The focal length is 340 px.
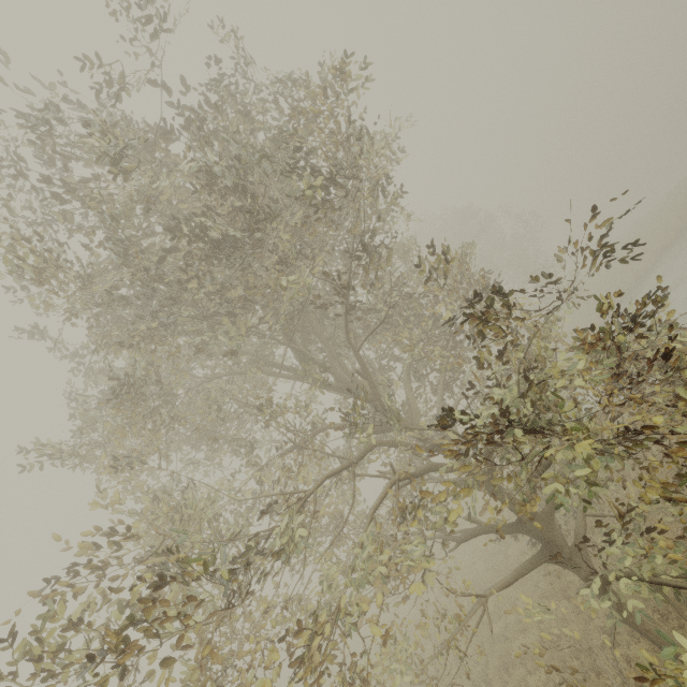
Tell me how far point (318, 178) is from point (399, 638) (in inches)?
802

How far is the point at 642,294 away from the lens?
22.3 meters

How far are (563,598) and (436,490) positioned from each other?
73.7 ft

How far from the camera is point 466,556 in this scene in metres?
15.9

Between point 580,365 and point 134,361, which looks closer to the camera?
point 580,365

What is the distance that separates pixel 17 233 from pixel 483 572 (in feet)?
54.6

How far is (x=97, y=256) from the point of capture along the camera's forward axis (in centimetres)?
595

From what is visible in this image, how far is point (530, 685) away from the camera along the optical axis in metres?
8.65

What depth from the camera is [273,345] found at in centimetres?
795

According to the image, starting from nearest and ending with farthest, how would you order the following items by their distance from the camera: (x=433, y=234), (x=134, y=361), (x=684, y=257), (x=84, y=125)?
(x=84, y=125)
(x=134, y=361)
(x=684, y=257)
(x=433, y=234)

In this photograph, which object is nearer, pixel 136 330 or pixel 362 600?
pixel 362 600

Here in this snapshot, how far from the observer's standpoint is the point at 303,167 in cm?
459

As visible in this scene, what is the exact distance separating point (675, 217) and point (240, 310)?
34878mm

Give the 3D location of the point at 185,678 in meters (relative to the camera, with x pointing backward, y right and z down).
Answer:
(-3.24, -1.50, 3.17)

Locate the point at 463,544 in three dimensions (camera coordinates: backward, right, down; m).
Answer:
(-17.45, 6.08, 10.23)

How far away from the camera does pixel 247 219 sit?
587 centimetres

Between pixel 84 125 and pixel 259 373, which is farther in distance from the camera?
pixel 259 373

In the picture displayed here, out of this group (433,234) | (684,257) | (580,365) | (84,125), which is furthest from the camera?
(433,234)

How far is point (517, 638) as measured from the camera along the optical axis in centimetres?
991

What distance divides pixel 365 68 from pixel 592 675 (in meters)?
12.7
